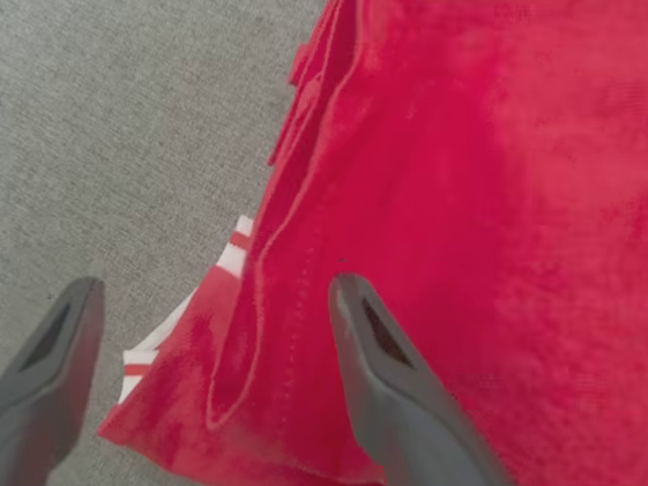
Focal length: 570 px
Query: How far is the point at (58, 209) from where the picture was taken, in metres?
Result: around 0.164 m
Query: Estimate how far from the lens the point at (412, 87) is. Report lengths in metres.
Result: around 0.138 m
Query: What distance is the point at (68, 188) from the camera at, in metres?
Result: around 0.166 m
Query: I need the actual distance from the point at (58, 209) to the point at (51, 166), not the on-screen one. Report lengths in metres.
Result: around 0.015 m
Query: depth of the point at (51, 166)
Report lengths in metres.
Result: around 0.169 m
